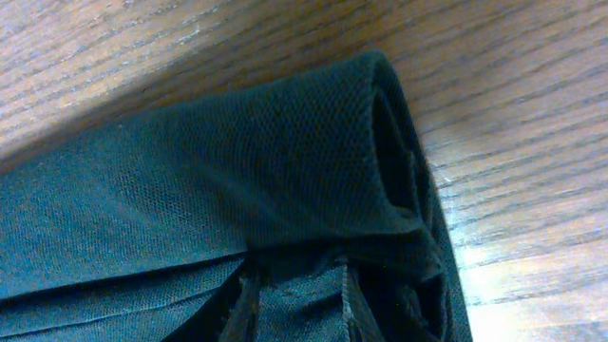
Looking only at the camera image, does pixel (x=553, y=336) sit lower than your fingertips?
yes
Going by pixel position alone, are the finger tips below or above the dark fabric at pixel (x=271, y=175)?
below
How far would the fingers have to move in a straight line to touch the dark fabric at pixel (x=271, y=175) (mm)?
38
